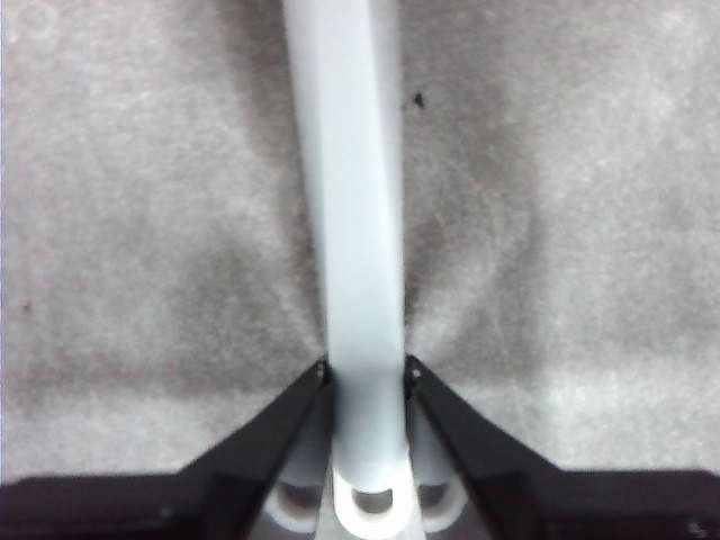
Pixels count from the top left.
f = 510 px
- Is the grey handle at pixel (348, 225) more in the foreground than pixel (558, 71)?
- Yes
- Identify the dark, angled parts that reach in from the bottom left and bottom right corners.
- The gripper's fingers
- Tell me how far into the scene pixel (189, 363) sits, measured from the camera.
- 133 millimetres
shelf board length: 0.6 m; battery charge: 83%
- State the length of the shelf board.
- 0.6 m
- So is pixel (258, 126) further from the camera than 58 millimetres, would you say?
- Yes
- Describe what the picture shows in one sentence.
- A long, pale, smooth handle-like object with a hole at its end lies between two dark gripper fingers over a mottled, wrinkled surface.
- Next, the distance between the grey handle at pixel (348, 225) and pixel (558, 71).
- 74 millimetres
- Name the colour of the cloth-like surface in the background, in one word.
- Grey
